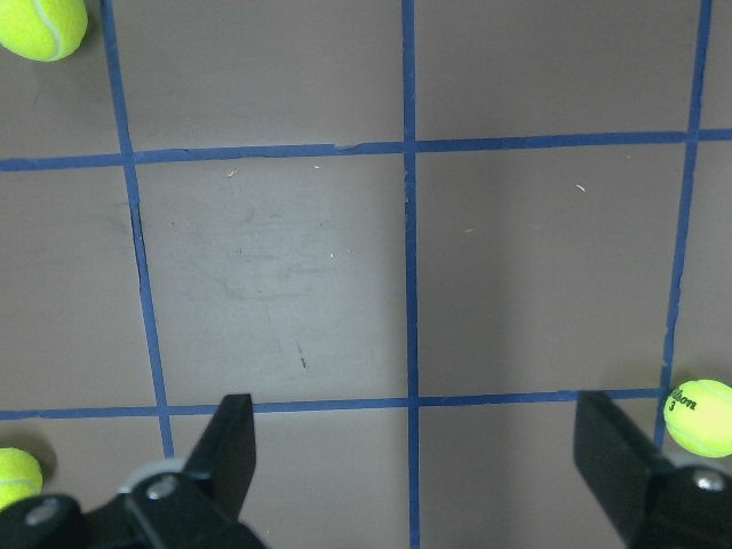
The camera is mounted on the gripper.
The z-distance from the camera to point (118, 502) is 0.098 m.
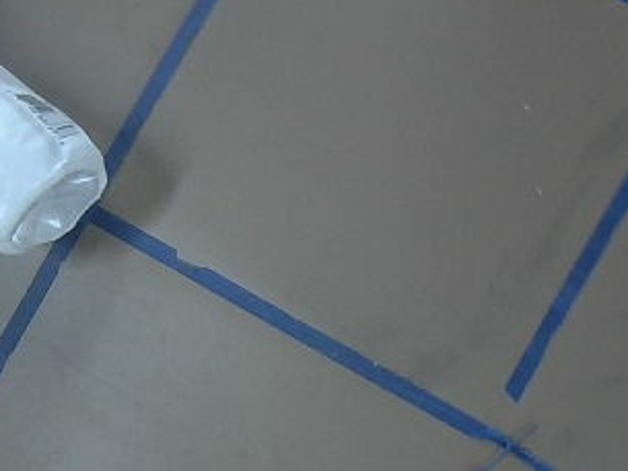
The z-distance from the camera to point (38, 270) is 0.526 m.
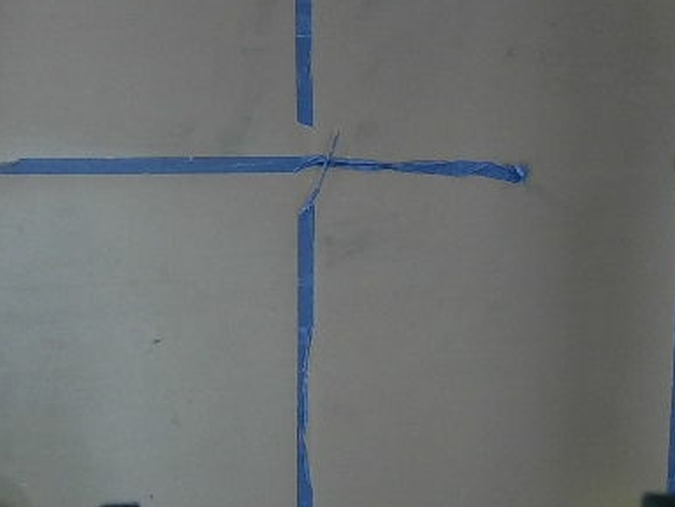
The z-distance from the camera to point (593, 275) is 0.515 m.
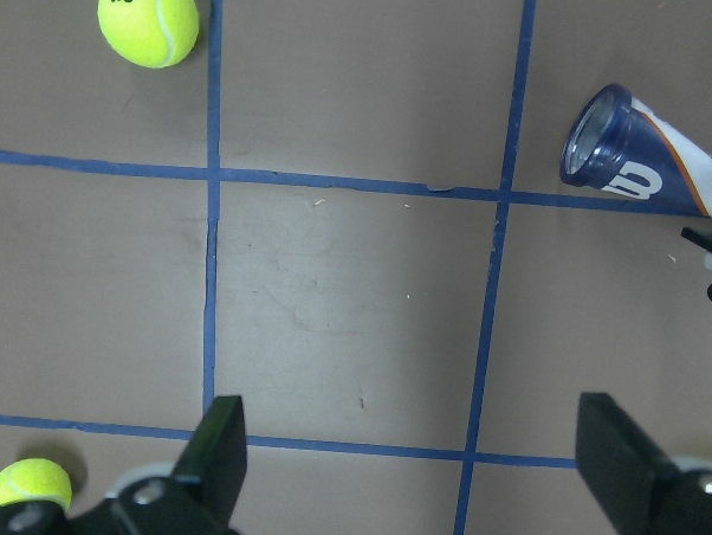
The z-distance from the camera to point (185, 519) is 0.092 m.
